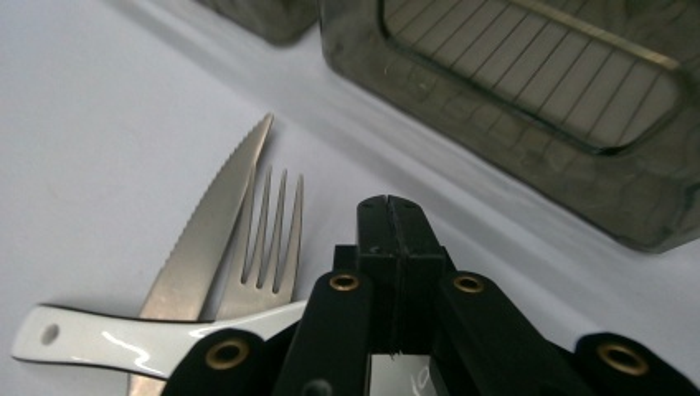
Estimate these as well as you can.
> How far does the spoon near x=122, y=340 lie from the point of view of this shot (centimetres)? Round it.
11 cm, roughly.
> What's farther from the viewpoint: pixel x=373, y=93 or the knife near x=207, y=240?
Pixel x=373, y=93 is farther.
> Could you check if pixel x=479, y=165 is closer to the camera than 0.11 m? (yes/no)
no
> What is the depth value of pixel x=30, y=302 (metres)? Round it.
About 0.12 m from the camera.
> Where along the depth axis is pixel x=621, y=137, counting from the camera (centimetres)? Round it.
It's 10 cm away.
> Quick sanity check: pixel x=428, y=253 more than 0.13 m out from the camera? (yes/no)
no
